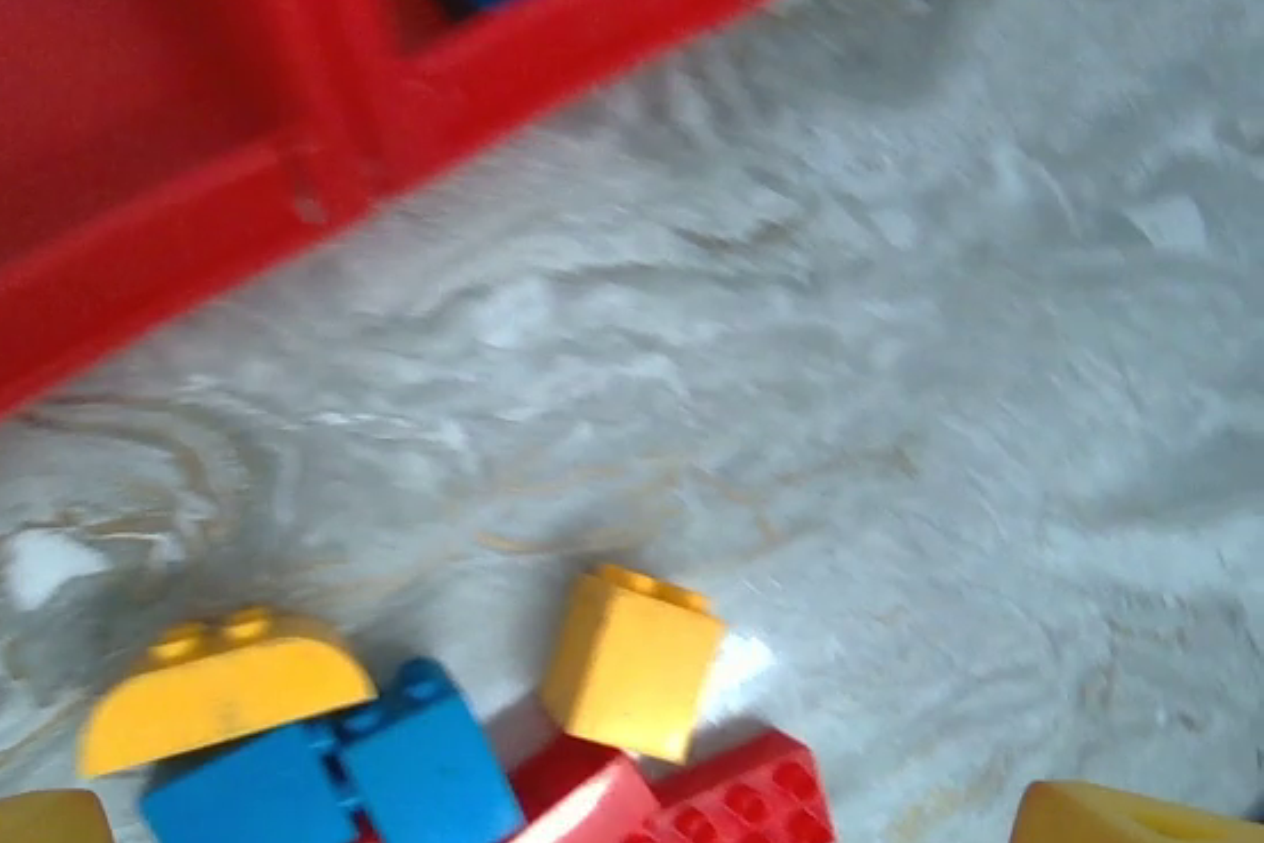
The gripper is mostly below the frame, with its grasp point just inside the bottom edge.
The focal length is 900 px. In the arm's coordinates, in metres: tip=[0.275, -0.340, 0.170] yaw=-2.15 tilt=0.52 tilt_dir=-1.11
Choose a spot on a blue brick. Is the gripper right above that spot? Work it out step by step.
Blue brick: at (419, 761)
Spot straight below the gripper: (399, 633)
Offset right in the image ≈ 0.000 m
Offset up in the image ≈ -0.026 m
Image right, in the arm's axes = (cos(yaw), sin(yaw)) = (cos(-2.15), sin(-2.15)) = (-0.547, -0.837)
Image up, in the arm's axes = (-sin(yaw), cos(yaw)) = (0.837, -0.547)
Move = offset right × image right + offset up × image up = 0.000 × (-0.547, -0.837) + (-0.026) × (0.837, -0.547) = (-0.022, 0.014) m
Target = tip + move = (0.275, -0.340) + (-0.022, 0.014) = (0.253, -0.326) m
Length of the move = √((-0.022)² + 0.014²) = 0.026 m
Lined up (within 0.02 m)? 0.026 ≥ 0.02, so no
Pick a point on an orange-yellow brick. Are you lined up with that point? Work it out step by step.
Orange-yellow brick: at (204, 688)
Spot straight below the gripper: (399, 633)
Offset right in the image ≈ -0.047 m
Offset up in the image ≈ -0.005 m
Image right, in the arm's axes = (cos(yaw), sin(yaw)) = (cos(-2.15), sin(-2.15)) = (-0.547, -0.837)
Image up, in the arm's axes = (-sin(yaw), cos(yaw)) = (0.837, -0.547)
Move = offset right × image right + offset up × image up = -0.047 × (-0.547, -0.837) + (-0.005) × (0.837, -0.547) = (0.022, 0.042) m
Target = tip + move = (0.275, -0.340) + (0.022, 0.042) = (0.297, -0.298) m
Length of the move = √(0.022² + 0.042²) = 0.047 m
Lined up (within 0.02 m)? 0.047 ≥ 0.02, so no
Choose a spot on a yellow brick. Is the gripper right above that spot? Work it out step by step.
Yellow brick: at (641, 638)
Spot straight below the gripper: (399, 633)
Offset right in the image ≈ 0.056 m
Offset up in the image ≈ 0.001 m
Image right, in the arm's axes = (cos(yaw), sin(yaw)) = (cos(-2.15), sin(-2.15)) = (-0.547, -0.837)
Image up, in the arm's axes = (-sin(yaw), cos(yaw)) = (0.837, -0.547)
Move = offset right × image right + offset up × image up = 0.056 × (-0.547, -0.837) + 0.001 × (0.837, -0.547) = (-0.030, -0.047) m
Target = tip + move = (0.275, -0.340) + (-0.030, -0.047) = (0.245, -0.387) m
Length of the move = √((-0.030)² + (-0.047)²) = 0.056 m
Lined up (within 0.02 m)? 0.056 ≥ 0.02, so no
